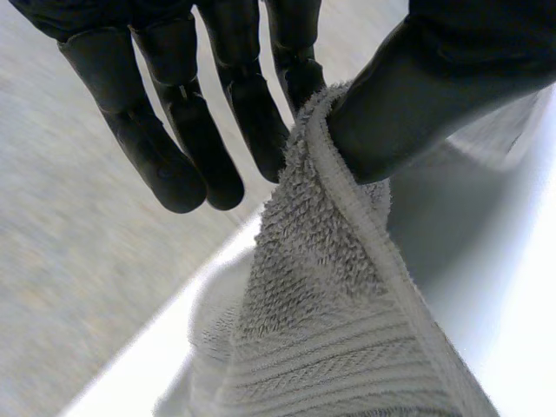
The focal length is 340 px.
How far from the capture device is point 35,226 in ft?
1.60

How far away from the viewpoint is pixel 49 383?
48.9cm

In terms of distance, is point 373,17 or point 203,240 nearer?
point 203,240

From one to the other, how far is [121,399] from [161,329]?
11.2 centimetres

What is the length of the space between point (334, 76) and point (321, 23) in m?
0.12

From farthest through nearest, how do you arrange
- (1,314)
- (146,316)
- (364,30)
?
(364,30), (146,316), (1,314)

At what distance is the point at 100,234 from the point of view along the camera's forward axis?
1.740 feet

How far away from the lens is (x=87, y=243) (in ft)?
1.71

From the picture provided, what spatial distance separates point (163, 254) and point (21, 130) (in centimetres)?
27.4

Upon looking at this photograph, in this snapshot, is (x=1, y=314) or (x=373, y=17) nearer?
(x=1, y=314)

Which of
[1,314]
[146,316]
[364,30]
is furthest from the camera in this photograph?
[364,30]

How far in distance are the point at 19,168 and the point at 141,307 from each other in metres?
0.27

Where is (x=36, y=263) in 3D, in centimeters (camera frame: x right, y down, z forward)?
(-34.9, 7.5, 48.6)

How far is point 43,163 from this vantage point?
0.49 m

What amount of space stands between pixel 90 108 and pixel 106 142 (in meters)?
0.06

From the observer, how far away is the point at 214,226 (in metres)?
0.63

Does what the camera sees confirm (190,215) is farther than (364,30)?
No

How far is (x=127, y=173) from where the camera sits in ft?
1.82

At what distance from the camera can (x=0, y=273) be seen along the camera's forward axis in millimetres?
465

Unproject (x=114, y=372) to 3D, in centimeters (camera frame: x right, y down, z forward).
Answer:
(-24.1, 23.5, 49.4)

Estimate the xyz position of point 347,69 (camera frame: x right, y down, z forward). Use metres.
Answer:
(0.165, -0.338, 0.812)

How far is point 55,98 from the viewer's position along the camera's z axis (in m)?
0.51

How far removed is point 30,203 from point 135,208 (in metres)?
0.14
